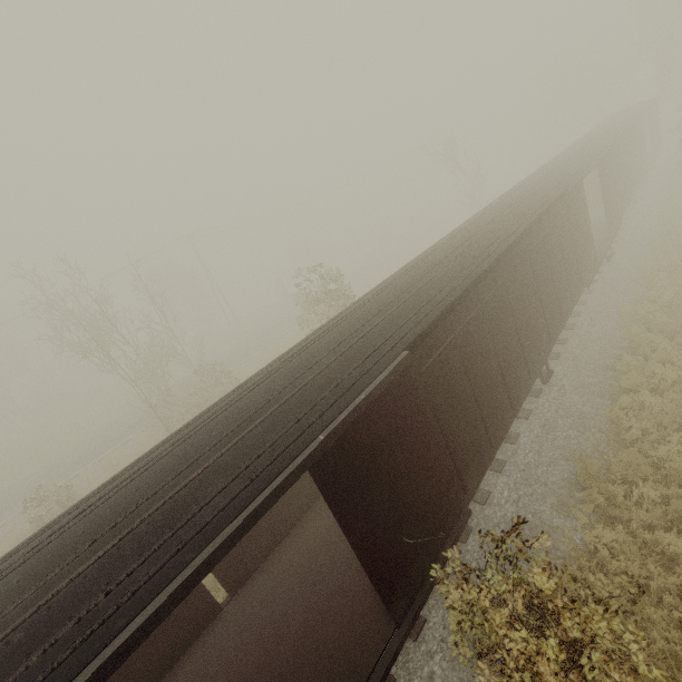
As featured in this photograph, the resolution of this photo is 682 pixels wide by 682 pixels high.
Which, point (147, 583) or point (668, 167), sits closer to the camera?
point (147, 583)

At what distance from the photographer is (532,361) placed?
950 centimetres

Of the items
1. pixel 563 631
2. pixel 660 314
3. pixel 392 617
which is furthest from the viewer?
pixel 660 314

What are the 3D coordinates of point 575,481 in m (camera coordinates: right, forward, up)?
(5.28, 8.06, -3.17)

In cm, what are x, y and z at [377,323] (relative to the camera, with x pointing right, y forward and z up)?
(69, 682, 33)

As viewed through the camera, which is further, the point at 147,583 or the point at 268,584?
the point at 268,584

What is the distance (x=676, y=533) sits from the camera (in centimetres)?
683

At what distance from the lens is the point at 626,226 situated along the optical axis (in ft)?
66.1

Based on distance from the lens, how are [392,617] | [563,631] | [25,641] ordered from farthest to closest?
[392,617]
[563,631]
[25,641]

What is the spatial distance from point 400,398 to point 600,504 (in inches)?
214

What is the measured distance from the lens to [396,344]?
5.96m

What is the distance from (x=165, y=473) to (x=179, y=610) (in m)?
3.70

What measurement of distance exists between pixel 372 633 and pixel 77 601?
4258 mm

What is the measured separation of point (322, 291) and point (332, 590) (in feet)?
42.5

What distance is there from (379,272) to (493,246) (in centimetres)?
3095

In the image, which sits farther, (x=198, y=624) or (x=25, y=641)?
(x=198, y=624)

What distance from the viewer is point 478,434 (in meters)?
7.41

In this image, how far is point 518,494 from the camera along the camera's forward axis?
8.23 metres

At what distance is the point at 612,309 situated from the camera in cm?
1358

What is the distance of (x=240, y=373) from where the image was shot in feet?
86.6

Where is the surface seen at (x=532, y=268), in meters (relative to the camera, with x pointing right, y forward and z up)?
(5.19, 9.73, 1.99)
